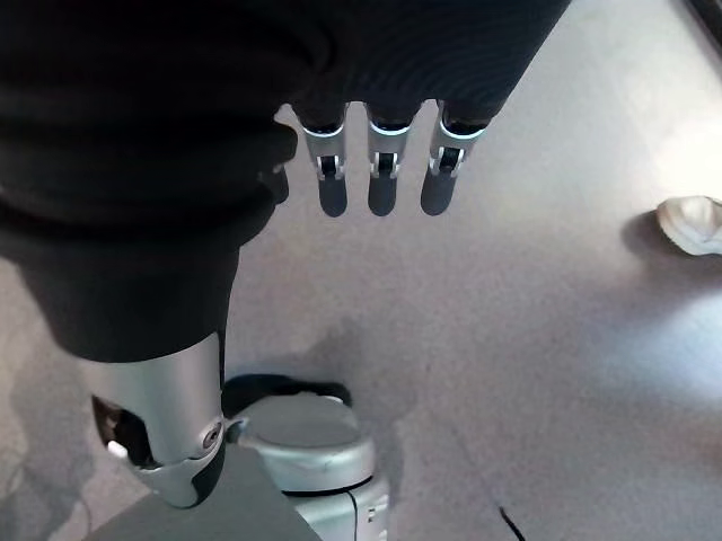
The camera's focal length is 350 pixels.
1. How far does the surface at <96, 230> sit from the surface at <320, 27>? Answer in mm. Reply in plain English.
The straight-line distance between the surface at <320, 27> and the surface at <96, 230> is 52 mm.
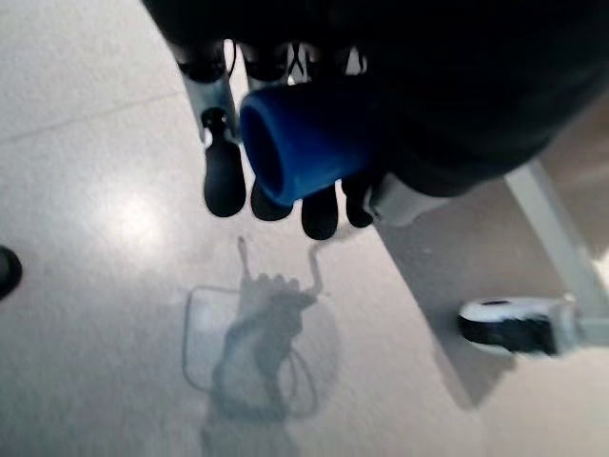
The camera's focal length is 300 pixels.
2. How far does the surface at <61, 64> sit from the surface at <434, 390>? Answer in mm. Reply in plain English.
The straight-line distance between the surface at <434, 390> and the surface at <61, 64> is 704 mm.
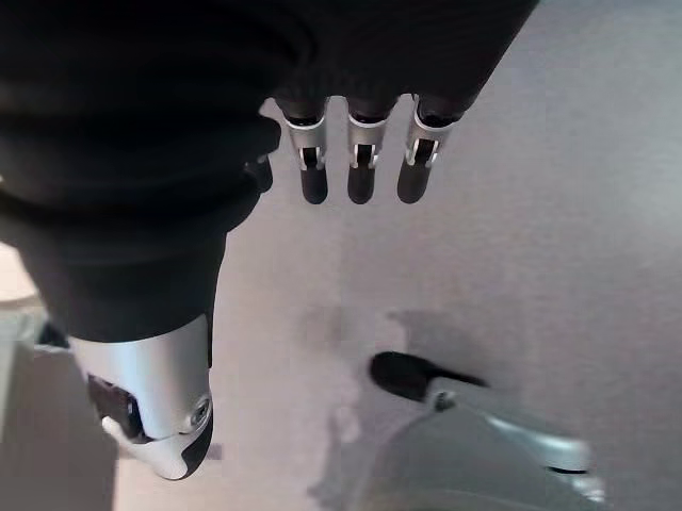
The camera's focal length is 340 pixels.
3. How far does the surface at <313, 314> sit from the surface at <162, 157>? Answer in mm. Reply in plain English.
The straight-line distance between the surface at <162, 157> and the surface at <313, 314> is 596 mm.
